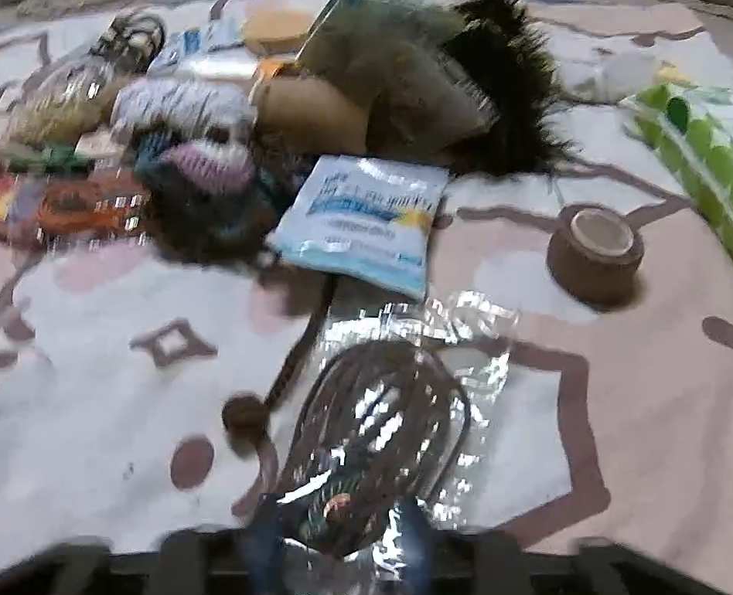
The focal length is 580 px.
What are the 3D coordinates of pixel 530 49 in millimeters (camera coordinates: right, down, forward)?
(112, -172, 360)

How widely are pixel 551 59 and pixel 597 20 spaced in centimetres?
19.4

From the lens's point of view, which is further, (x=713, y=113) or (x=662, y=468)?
(x=713, y=113)

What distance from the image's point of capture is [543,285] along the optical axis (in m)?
0.250

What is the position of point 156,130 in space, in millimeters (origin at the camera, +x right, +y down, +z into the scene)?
(-94, -78, 243)

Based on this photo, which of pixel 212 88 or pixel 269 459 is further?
pixel 212 88

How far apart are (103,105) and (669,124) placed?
1.159 ft

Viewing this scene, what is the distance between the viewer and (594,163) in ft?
1.055

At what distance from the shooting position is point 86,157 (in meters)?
0.290

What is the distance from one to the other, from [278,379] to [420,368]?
54 mm

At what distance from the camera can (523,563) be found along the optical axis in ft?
0.257

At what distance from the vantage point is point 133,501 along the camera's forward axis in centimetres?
17.5

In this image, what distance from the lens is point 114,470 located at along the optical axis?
0.182 meters

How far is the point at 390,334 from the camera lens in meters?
0.228

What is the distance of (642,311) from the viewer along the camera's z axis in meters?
0.239

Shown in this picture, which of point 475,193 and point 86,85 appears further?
point 86,85

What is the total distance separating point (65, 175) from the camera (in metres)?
0.288

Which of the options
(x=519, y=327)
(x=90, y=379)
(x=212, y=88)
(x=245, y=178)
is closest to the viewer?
(x=90, y=379)

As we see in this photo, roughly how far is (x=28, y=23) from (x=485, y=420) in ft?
2.701

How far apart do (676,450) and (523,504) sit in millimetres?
64

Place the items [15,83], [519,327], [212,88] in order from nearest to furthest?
[519,327] → [212,88] → [15,83]

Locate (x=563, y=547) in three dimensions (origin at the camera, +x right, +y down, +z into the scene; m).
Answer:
(0.063, 0.077, 0.162)

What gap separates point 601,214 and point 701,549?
15.5 centimetres
